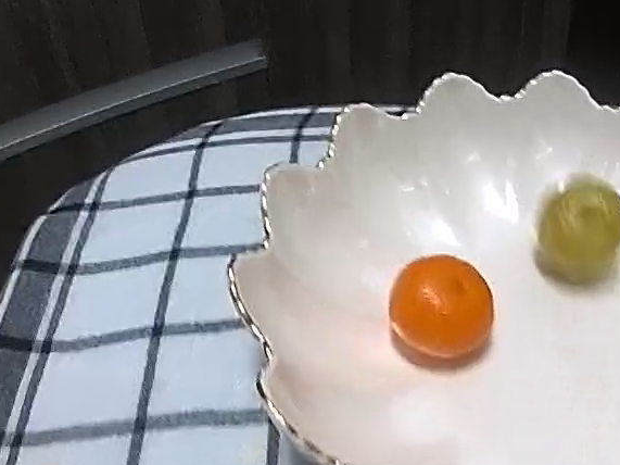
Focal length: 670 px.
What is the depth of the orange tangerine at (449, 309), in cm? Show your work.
Physical span ≈ 4.5 cm
Endpoints: (388, 314), (493, 307)
Span in the image = √((493 - 388)² + (314 - 307)²) = 105 px
Depth = focal length · physical span / span in the image = 670 · 4.5 / 105 = 28.7 cm
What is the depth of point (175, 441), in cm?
27.9
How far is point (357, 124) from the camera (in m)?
0.327
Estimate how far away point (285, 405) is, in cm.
21.8
